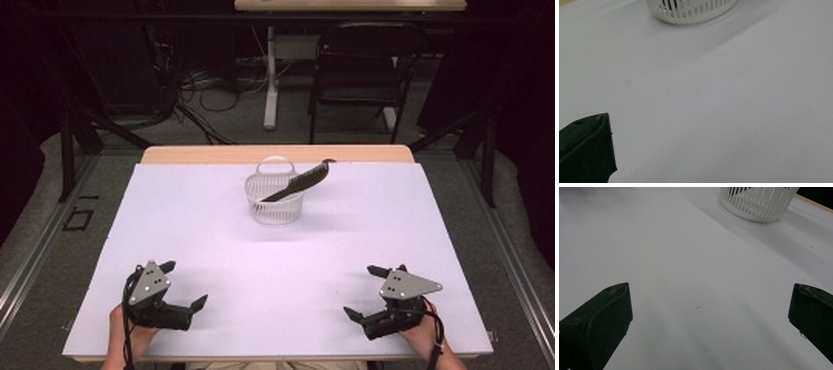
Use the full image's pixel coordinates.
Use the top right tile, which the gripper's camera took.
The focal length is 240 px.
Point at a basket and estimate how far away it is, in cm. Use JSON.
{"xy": [693, 4], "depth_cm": 27.0}
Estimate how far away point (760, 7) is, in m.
0.31
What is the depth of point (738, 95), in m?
0.21
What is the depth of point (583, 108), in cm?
21.5
